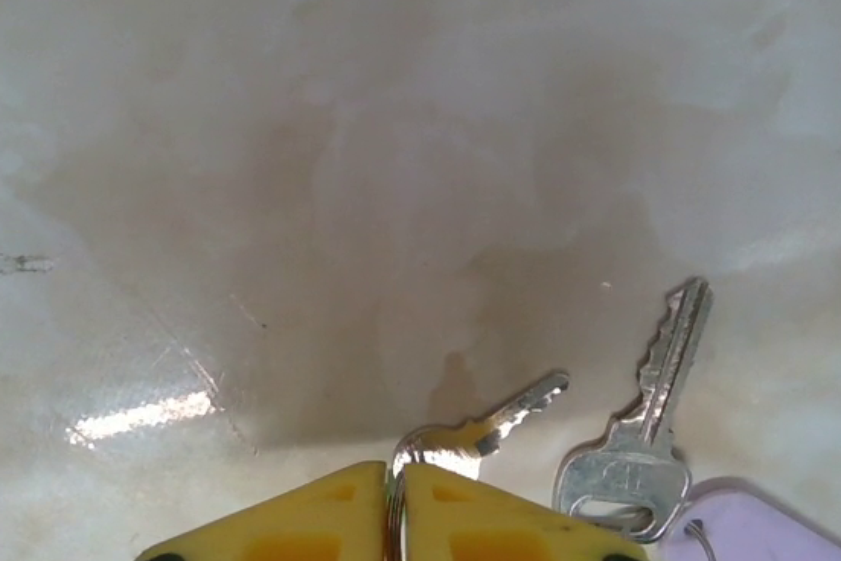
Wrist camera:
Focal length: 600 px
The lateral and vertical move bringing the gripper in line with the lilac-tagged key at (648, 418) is 4 cm right and 0 cm up.
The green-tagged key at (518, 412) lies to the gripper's right.
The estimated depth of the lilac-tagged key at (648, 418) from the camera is 11 cm.
